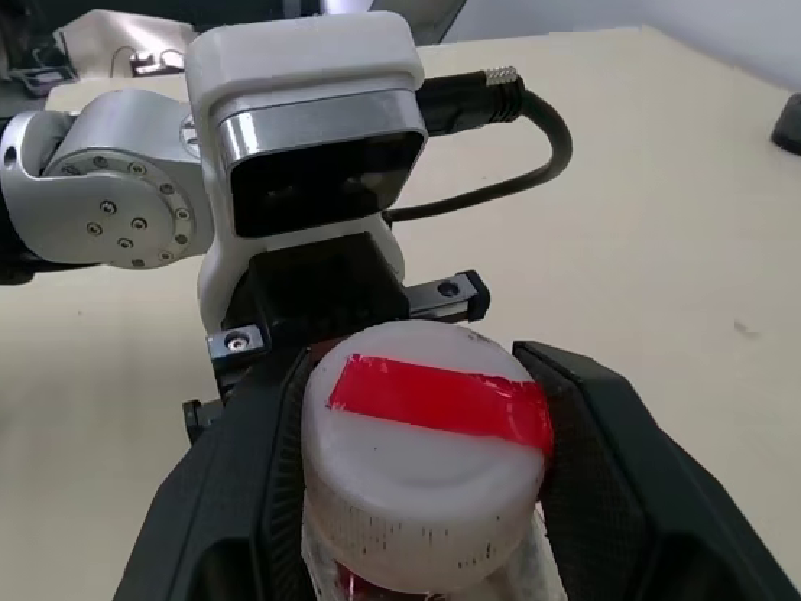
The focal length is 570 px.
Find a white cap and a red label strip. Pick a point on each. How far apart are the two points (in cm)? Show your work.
White cap: at (420, 507), depth ~ 7.3 cm
Red label strip: at (379, 387), depth ~ 8.4 cm
Offset in the image plane ~ 1.5 cm
Depth offset = 8.4 - 7.3 = 1.1 cm
Total distance = sqrt(offset in the image plane**2 + depth offset**2) = sqrt(1.5**2 + 1.1**2) = 1.9 cm
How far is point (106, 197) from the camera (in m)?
0.211
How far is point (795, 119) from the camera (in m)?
0.509
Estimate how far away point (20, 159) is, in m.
0.207
